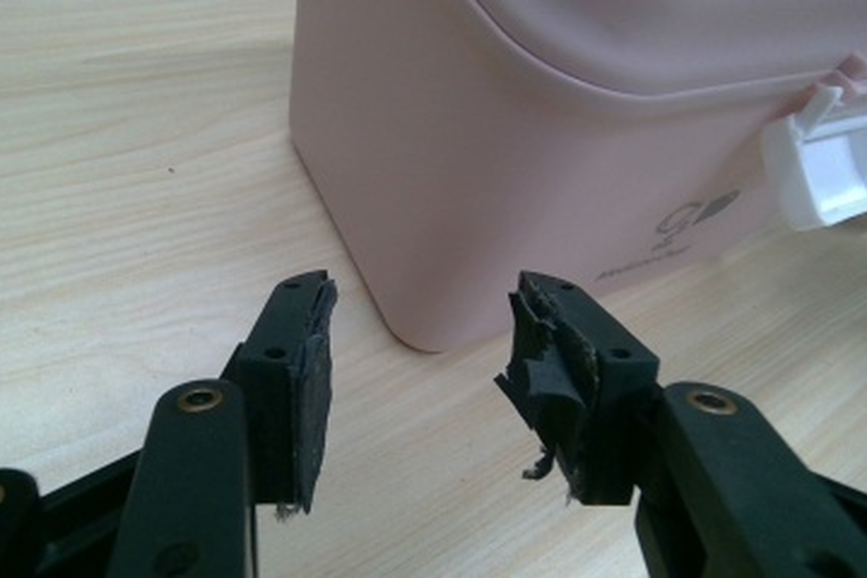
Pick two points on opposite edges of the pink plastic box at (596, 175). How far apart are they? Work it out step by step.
Physical size: about 17.1 cm
Edges: (311, 175), (788, 175)
Size in the image = 788 - 311 = 477 px
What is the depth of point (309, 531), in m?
0.165
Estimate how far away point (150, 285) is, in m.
0.201
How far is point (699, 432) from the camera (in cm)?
6.3
